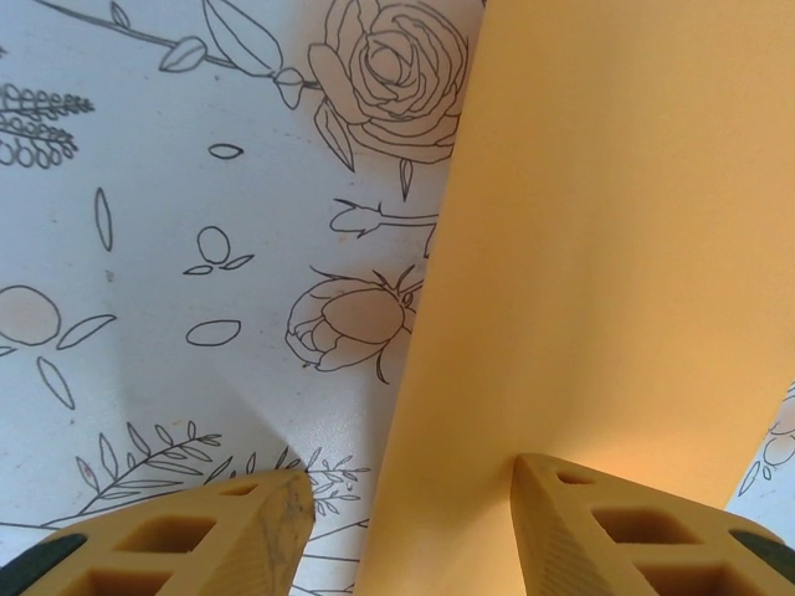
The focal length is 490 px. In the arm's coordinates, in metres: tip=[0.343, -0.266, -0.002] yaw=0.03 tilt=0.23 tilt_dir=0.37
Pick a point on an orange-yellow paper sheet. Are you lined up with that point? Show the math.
Orange-yellow paper sheet: at (605, 328)
Going straight down, the gripper lands at: (402, 480)
Gap right in the picture ≈ 0.039 m
Gap up in the picture ≈ 0.028 m
Picture right, in the arm's axes = (cos(yaw), sin(yaw)) = (cos(0.03), sin(0.03)) = (1.000, 0.030)
Picture up, in the arm's axes = (-sin(yaw), cos(yaw)) = (-0.030, 1.000)
Move = gap right × picture right + gap up × picture up = 0.039 × (1.000, 0.030) + 0.028 × (-0.030, 1.000) = (0.038, 0.029) m
Target = tip + move = (0.343, -0.266) + (0.038, 0.029) = (0.381, -0.237) m
Distance to move = √(0.038² + 0.029²) = 0.048 m
Lined up (within 0.02 m)? 0.048 ≥ 0.02, so no
